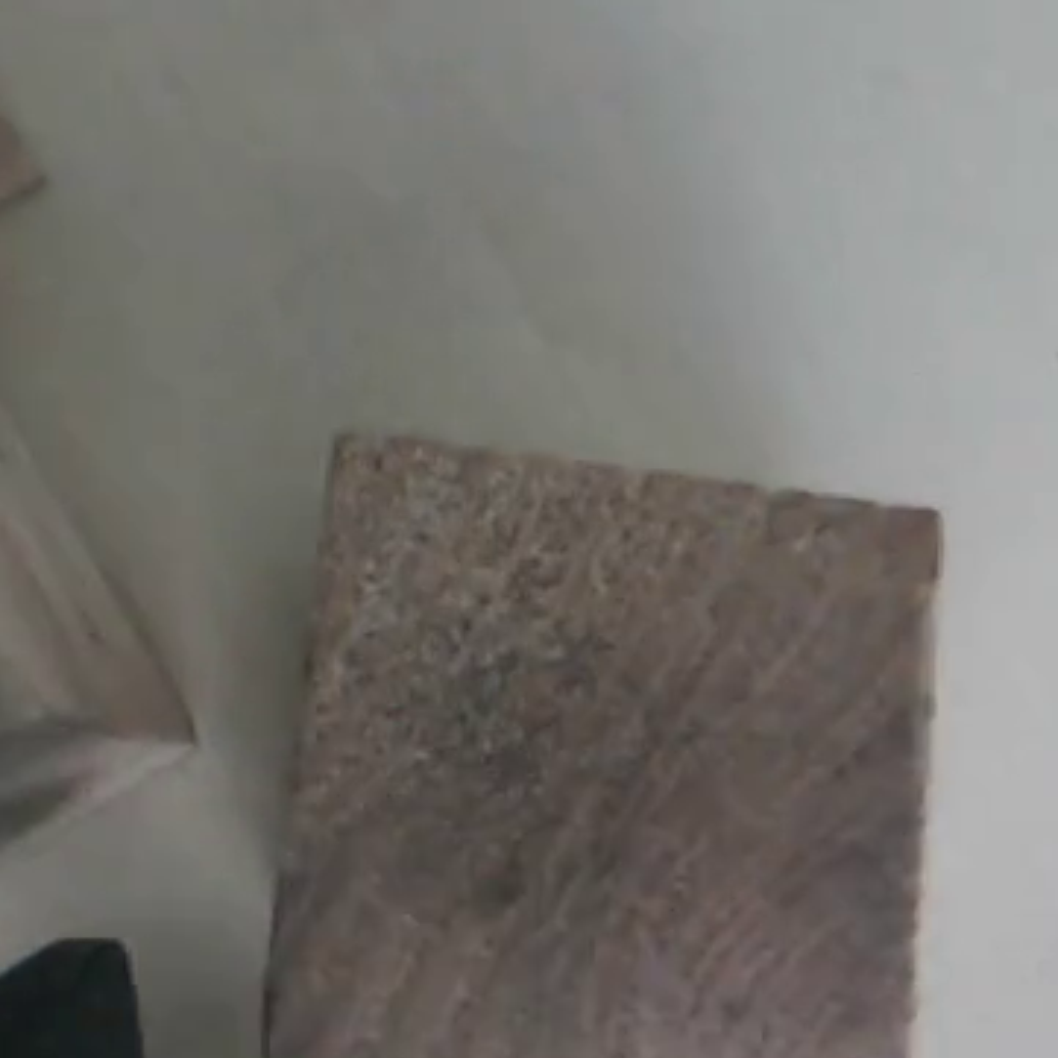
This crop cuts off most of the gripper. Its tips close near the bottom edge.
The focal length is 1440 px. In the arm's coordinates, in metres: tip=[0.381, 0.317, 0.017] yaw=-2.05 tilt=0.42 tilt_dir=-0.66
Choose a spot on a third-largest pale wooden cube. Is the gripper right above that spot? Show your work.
Third-largest pale wooden cube: at (613, 775)
Going straight down, the gripper lands at: (657, 1029)
Offset right in the picture ≈ -0.004 m
Offset up in the picture ≈ 0.021 m
Picture right, in the arm's axes = (cos(yaw), sin(yaw)) = (cos(-2.05), sin(-2.05)) = (-0.461, -0.887)
Picture up, in the arm's axes = (-sin(yaw), cos(yaw)) = (0.887, -0.461)
Move = offset right * picture right + offset up * picture up = -0.004 * (-0.461, -0.887) + 0.021 * (0.887, -0.461) = (0.020, -0.006) m
Target = tip + move = (0.381, 0.317) + (0.020, -0.006) = (0.401, 0.311) m
Length of the move = sqrt(0.020^2 + (-0.006)^2) = 0.021 m
Lined up (within 0.02 m)? 0.021 >= 0.02, so no
